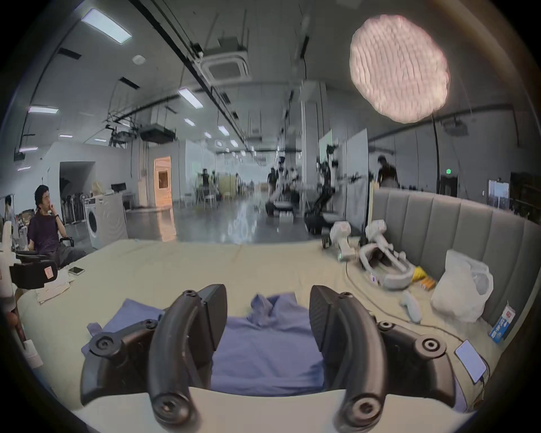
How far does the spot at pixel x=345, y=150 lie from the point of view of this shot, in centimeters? roughly 306.6 centimeters
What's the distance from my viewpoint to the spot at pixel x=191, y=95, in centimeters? roughly 315.4 centimeters
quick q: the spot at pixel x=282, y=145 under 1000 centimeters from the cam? yes
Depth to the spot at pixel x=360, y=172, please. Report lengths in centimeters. roughly 244.4 centimeters
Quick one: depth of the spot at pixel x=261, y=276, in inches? roughly 24.7 inches
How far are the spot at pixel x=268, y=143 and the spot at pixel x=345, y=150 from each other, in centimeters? roughly 484.6 centimeters
